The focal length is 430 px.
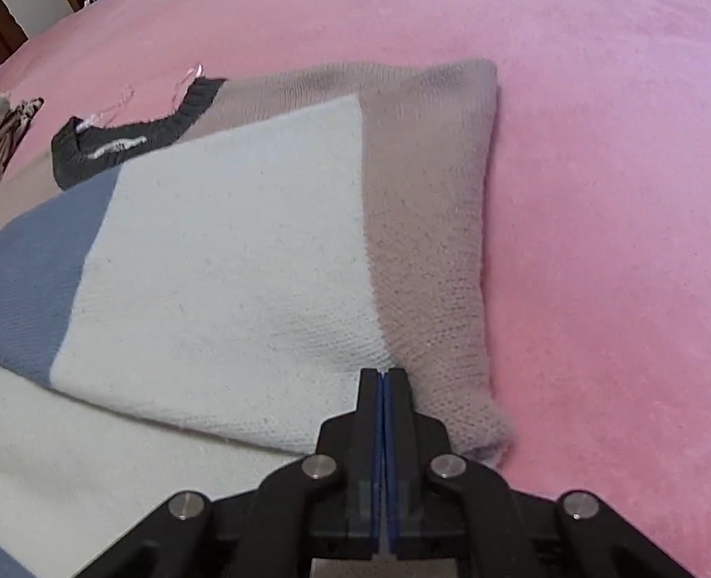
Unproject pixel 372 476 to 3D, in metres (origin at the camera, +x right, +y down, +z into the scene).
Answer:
(0.003, 0.038, 0.080)

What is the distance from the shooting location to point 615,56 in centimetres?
17.0

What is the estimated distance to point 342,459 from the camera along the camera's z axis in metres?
0.086

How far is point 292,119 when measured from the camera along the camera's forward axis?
0.200 metres

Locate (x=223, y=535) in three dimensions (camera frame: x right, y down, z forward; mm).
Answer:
(-25, 45, 66)

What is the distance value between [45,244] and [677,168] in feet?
1.098

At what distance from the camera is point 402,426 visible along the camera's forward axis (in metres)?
0.093

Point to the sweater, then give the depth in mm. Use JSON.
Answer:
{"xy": [242, 243], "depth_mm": 165}

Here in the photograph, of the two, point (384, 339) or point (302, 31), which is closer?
point (384, 339)

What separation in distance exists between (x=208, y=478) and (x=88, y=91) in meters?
0.497

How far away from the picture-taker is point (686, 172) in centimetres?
12.8

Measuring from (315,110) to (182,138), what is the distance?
92 millimetres

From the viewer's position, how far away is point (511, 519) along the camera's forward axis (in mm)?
62

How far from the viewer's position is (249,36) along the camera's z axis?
305 mm

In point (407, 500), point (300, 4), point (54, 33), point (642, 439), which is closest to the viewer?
point (407, 500)

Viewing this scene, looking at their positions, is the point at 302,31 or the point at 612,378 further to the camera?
the point at 302,31

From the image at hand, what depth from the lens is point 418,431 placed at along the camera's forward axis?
93 millimetres

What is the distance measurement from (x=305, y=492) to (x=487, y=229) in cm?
10.9
